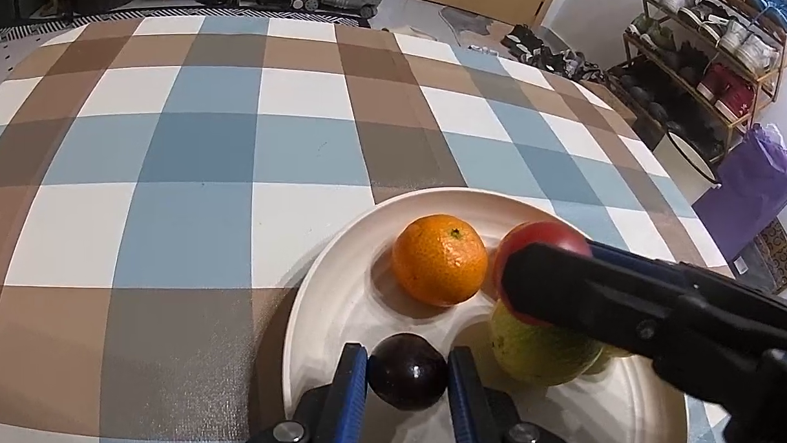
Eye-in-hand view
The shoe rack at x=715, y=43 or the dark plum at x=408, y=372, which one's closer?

Should be the dark plum.

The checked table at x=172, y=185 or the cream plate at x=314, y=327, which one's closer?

Should be the cream plate.

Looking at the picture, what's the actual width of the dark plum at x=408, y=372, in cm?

Somewhere near 2.6 centimeters.

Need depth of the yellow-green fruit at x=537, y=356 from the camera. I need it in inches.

Close to 5.5 inches.

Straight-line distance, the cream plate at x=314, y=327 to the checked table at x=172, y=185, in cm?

approx 10.6 centimeters

